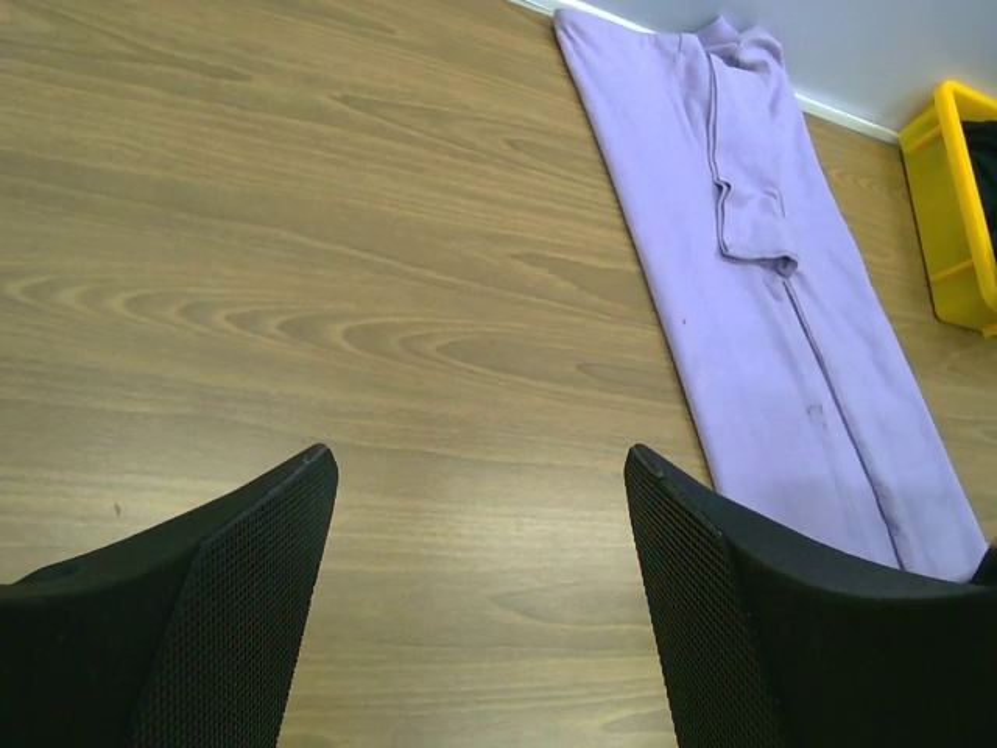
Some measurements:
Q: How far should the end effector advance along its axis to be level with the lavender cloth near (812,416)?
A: Roughly 7.7 in.
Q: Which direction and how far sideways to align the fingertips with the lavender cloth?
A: Right 9.6 in.
